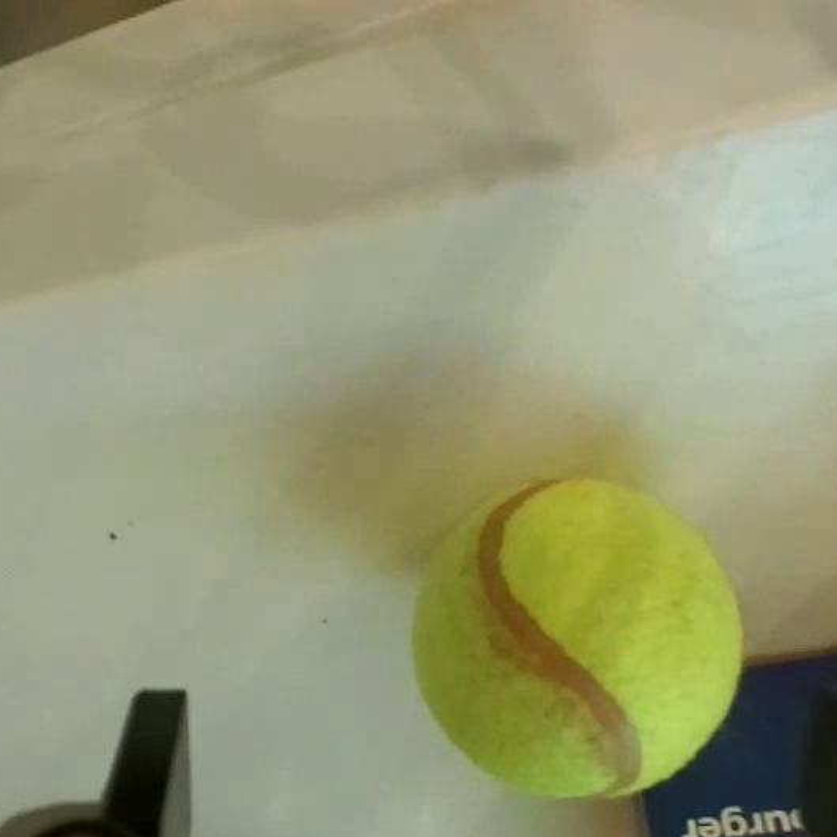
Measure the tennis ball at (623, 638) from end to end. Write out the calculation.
Physical size ~ 6.0 cm
Edge pixels: (411, 638), (743, 638)
Apparent size = 743 - 411 = 332 px
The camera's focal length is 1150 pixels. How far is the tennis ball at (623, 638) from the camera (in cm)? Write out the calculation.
Distance from the camera = focal length * physical size / apparent size = 1150 * 6.0 / 332 = 20.8 cm
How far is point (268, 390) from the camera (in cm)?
21.8
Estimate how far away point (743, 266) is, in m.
0.195
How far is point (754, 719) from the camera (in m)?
0.268
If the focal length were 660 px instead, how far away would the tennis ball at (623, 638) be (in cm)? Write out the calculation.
Distance from the camera = focal length * physical size / apparent size = 660 * 6.0 / 332 = 11.9 cm
